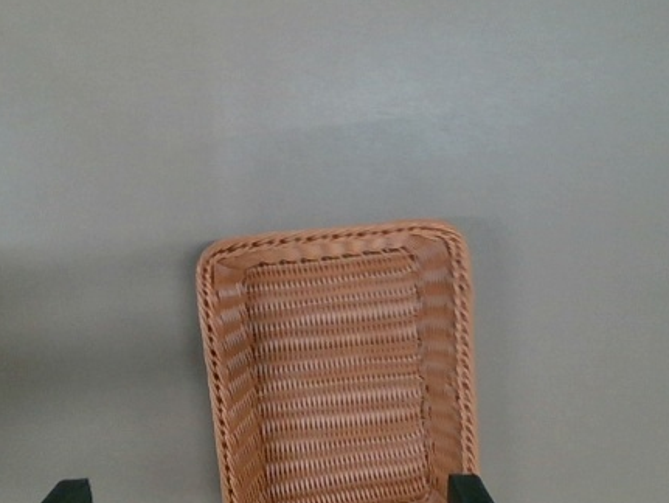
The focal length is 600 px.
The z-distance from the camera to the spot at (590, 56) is 58.5 cm.
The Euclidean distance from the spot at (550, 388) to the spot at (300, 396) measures 25.9 cm.
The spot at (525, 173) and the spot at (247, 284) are 29.4 cm apart.
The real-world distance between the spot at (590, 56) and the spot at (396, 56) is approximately 18.6 cm.
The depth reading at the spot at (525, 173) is 59.7 cm.
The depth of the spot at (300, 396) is 61.3 cm.
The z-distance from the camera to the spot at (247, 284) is 59.6 cm.
